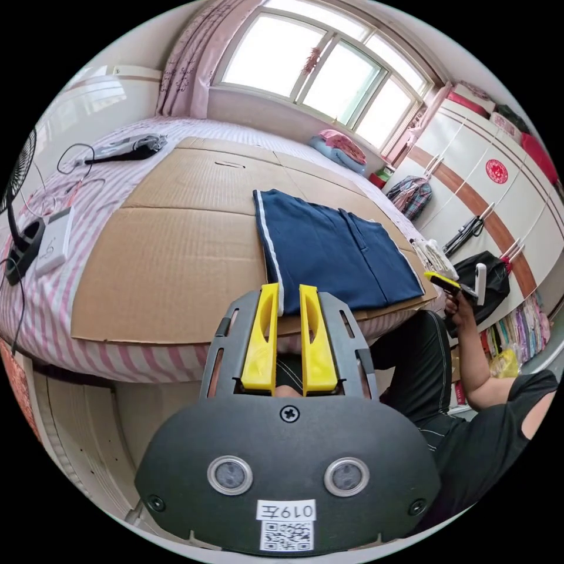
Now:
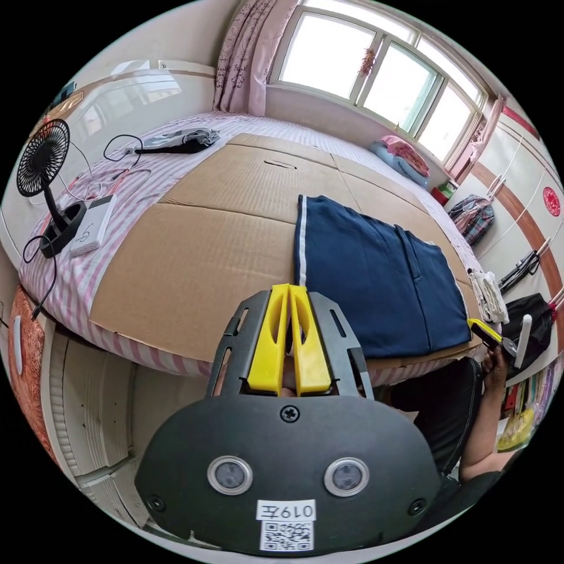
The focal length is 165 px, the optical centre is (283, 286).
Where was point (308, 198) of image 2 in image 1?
[262, 192]
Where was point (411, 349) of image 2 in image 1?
[372, 302]
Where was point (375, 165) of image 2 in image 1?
[315, 159]
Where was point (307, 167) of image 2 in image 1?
[254, 165]
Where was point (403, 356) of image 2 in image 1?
[366, 308]
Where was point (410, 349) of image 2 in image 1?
[371, 303]
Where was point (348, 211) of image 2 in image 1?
[297, 201]
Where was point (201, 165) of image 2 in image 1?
[155, 170]
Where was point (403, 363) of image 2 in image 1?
[368, 316]
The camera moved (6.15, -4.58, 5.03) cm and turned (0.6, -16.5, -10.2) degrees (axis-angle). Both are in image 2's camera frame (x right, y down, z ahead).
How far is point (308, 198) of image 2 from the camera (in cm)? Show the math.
Match in image 1: (262, 192)
Lens distortion: too large to triangulate
Estimated depth: about 52.4 cm
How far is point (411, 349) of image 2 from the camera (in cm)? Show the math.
Match in image 1: (372, 302)
Lens distortion: too large to triangulate
Estimated depth: about 33.8 cm
